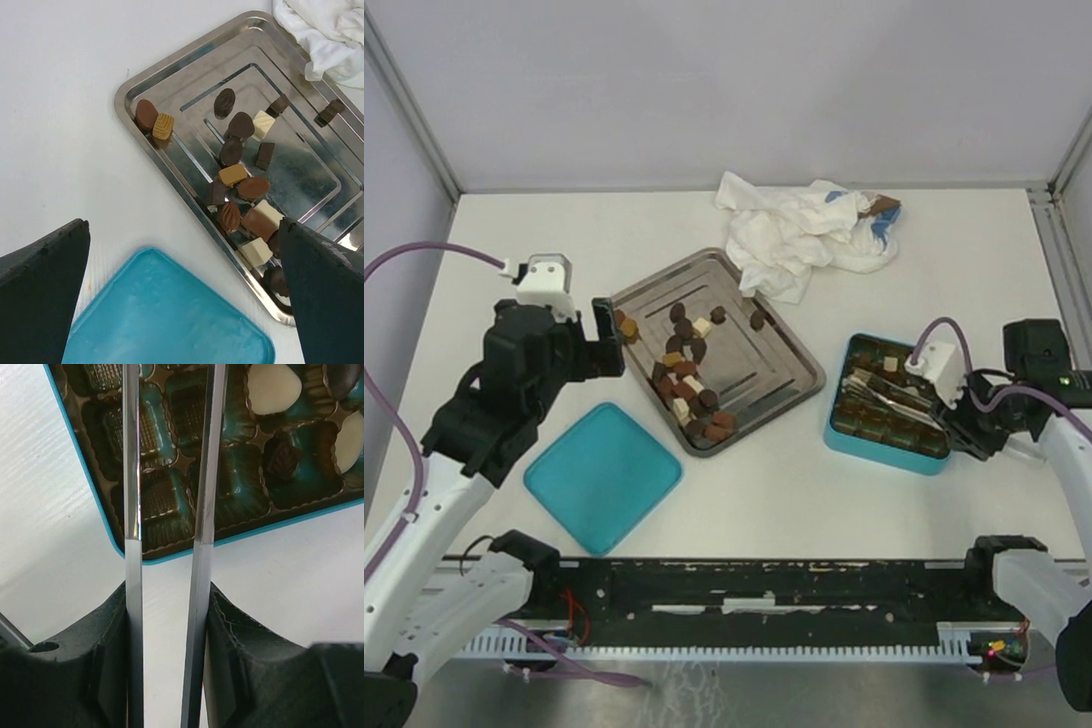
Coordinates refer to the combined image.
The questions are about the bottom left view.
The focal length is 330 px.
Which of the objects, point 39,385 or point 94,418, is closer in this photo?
point 94,418

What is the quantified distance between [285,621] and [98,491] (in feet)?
0.640

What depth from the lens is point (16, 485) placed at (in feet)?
0.709

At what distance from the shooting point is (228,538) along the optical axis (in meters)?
0.189

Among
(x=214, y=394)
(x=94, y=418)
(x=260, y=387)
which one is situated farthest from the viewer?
(x=260, y=387)

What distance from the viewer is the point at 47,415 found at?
0.203 m

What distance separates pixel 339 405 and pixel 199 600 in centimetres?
13.5

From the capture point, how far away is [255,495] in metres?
0.197

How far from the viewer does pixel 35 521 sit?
0.743 feet

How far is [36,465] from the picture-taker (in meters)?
0.213

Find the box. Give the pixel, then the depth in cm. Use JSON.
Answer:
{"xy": [306, 512], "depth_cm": 18.7}

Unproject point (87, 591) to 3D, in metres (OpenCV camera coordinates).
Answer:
(-0.073, 0.035, 0.251)

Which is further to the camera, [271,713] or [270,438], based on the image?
[270,438]

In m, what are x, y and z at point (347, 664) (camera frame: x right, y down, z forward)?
(0.017, 0.012, 0.033)

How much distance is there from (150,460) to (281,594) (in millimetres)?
152

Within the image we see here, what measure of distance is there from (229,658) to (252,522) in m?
0.133

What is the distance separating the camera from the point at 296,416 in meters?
0.190

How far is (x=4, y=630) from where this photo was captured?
25.5 cm
